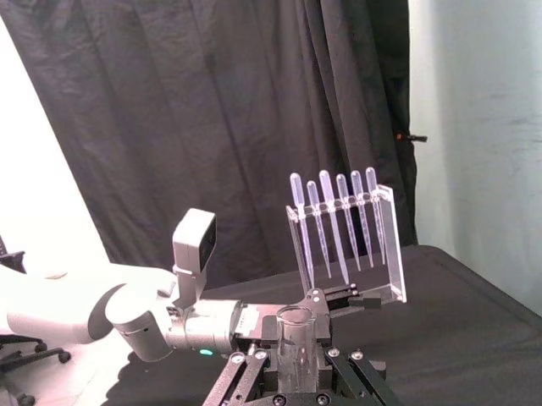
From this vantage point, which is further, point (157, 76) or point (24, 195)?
point (24, 195)

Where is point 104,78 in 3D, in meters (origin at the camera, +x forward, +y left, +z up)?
(1.190, 0.611, 0.469)

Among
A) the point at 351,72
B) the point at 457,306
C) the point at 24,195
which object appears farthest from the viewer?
the point at 24,195

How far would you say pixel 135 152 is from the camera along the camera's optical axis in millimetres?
1245

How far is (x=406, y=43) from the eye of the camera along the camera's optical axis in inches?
38.77

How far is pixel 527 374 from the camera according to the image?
35.9 centimetres

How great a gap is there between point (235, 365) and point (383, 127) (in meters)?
0.768

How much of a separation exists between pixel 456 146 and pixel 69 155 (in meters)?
1.404

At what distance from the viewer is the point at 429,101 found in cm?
114.6

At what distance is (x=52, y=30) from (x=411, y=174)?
135.5 centimetres

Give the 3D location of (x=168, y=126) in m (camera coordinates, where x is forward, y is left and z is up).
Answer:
(1.193, 0.378, 0.294)

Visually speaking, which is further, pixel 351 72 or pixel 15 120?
pixel 15 120

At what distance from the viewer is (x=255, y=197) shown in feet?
3.953

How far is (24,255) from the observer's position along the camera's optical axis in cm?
187.0

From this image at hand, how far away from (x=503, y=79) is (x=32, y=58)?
1522 millimetres

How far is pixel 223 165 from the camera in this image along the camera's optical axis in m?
1.194

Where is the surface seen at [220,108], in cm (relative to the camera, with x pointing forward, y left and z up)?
(114.1, 18.4, 34.2)

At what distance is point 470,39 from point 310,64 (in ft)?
1.366

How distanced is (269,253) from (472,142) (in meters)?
0.752

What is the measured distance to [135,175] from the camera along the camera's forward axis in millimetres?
1271

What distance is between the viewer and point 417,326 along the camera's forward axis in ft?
1.558

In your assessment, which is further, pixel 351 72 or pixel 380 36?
pixel 380 36

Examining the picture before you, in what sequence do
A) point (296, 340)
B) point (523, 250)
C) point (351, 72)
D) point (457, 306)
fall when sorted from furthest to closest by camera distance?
point (523, 250), point (351, 72), point (457, 306), point (296, 340)
